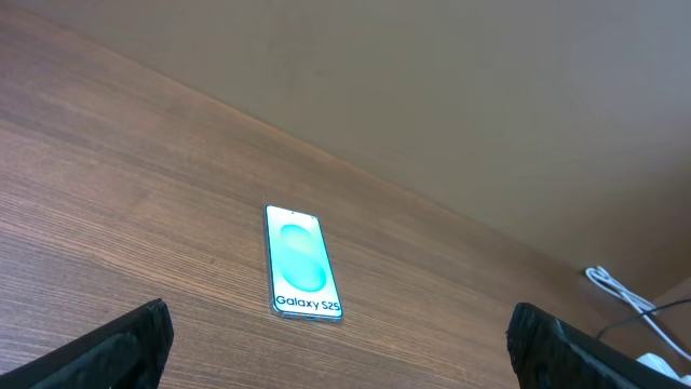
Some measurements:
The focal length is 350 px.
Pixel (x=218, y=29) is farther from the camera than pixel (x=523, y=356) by 42.6 cm.
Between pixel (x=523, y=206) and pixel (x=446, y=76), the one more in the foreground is pixel (x=446, y=76).
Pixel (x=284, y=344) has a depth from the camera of 28.1 cm.
